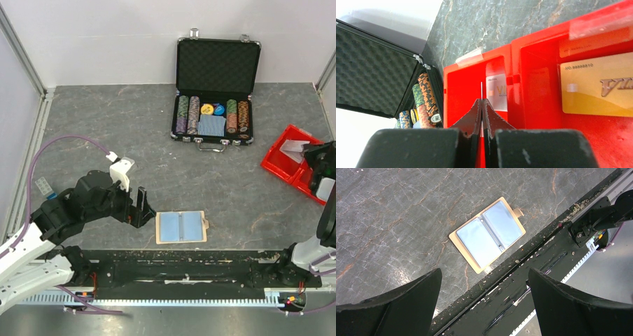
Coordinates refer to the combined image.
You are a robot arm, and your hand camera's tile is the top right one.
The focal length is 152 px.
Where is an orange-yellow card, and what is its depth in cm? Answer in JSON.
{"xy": [598, 89], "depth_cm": 14.0}
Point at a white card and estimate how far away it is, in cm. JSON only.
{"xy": [498, 92], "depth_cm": 23.3}
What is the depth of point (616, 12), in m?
0.083
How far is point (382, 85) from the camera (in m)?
0.448
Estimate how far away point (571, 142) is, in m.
0.031
